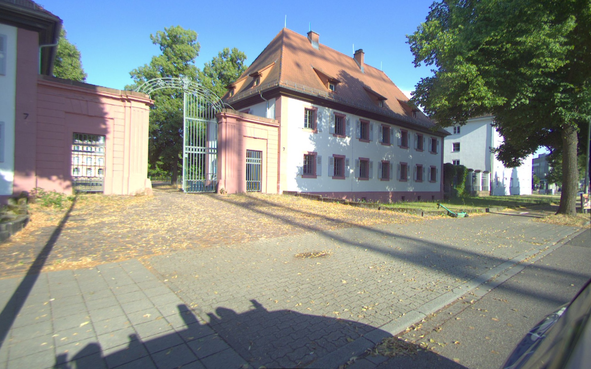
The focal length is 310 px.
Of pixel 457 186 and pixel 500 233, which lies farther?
pixel 457 186

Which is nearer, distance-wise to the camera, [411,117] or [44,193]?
[44,193]

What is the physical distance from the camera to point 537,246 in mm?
7494

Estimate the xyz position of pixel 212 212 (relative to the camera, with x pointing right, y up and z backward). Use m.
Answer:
(-2.64, -1.02, -10.18)

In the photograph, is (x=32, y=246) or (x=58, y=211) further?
(x=58, y=211)

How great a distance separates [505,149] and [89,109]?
29.9 meters

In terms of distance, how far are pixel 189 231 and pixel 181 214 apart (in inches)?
99.5

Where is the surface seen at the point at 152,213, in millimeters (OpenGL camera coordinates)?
(-4310, -982, -9494)

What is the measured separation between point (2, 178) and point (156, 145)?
75.6 feet

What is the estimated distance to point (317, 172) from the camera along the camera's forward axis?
68.6ft

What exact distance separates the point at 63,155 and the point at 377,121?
21.4 metres

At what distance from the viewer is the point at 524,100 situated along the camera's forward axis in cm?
1422

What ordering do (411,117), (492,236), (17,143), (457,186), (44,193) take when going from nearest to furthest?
1. (492,236)
2. (44,193)
3. (17,143)
4. (411,117)
5. (457,186)

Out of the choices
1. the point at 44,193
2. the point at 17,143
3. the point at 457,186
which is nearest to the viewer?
the point at 44,193

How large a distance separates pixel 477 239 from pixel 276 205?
297 inches

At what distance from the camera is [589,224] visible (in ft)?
40.2

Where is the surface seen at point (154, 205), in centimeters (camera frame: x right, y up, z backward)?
(-491, -85, -1095)

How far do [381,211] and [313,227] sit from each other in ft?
19.1

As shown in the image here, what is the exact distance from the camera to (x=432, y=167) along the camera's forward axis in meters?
31.9

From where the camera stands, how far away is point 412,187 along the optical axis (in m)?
29.4

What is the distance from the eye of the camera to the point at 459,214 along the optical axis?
44.1ft

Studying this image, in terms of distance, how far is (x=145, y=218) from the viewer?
8.67 m

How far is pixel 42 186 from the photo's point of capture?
38.1 ft
